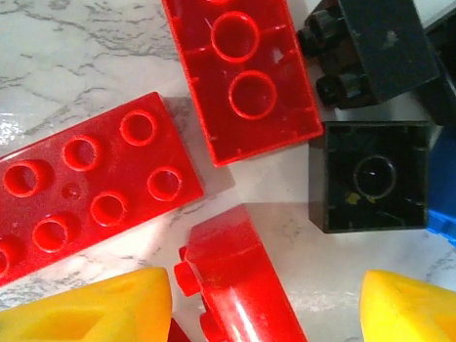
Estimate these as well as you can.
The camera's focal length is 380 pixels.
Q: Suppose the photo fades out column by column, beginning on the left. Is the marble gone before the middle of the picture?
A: Yes.
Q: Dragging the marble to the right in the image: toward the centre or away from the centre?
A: Toward the centre.
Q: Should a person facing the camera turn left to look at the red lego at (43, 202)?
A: No.
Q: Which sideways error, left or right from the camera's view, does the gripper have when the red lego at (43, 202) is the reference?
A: Right.
